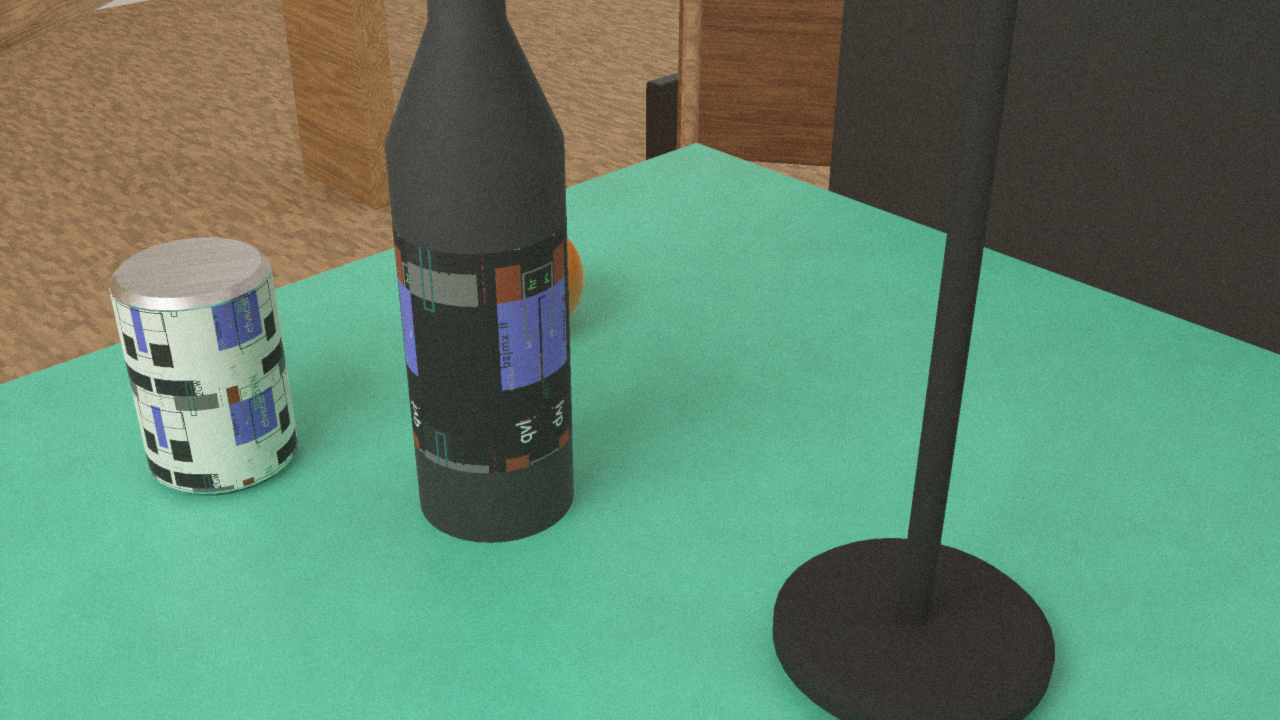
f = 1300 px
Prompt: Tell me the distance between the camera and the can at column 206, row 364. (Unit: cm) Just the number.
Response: 60.6

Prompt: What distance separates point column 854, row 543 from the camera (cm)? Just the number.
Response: 58.6

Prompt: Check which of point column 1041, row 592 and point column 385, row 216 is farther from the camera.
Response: point column 385, row 216

